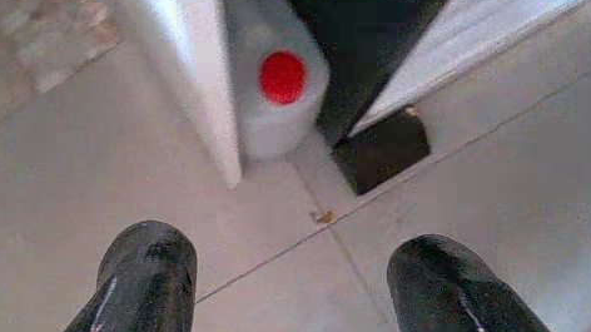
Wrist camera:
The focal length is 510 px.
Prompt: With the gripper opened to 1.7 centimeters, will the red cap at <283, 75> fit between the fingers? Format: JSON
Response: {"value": false}

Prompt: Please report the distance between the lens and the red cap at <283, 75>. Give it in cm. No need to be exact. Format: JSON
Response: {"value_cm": 44}

